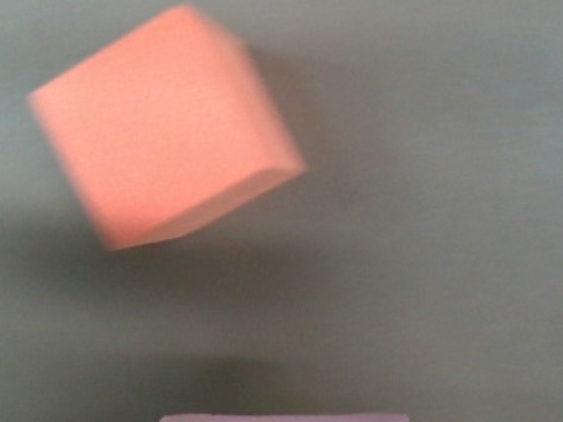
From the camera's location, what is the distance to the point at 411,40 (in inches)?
10.01

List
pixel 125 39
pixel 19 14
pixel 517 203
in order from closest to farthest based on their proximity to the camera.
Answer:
pixel 125 39
pixel 517 203
pixel 19 14

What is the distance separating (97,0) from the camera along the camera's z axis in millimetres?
282

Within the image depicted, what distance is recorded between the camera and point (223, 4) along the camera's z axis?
27.0 cm

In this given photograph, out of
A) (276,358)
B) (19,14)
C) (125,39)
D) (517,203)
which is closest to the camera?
(125,39)

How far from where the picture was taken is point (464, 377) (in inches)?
9.93

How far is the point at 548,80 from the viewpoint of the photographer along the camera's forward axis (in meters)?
0.243

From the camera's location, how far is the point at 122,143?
21.4 cm

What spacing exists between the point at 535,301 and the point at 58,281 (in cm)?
20.3

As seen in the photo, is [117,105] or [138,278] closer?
[117,105]

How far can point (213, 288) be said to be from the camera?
0.899 ft

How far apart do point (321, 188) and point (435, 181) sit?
46 mm

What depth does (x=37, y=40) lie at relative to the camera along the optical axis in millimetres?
288

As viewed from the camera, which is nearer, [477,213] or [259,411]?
[477,213]

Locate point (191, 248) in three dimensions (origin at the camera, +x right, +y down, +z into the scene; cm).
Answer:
(-3.8, 1.6, 27.6)

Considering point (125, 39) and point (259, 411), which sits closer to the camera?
point (125, 39)

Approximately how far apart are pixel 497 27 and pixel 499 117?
0.034 m

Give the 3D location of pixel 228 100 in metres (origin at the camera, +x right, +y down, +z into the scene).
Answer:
(-0.016, -0.034, 0.207)

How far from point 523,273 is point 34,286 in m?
0.211

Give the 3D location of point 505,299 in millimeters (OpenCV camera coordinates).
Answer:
(89, 35, 248)

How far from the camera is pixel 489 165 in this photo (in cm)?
24.9

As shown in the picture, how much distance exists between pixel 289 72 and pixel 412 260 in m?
0.090

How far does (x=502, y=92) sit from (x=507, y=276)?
0.072 metres
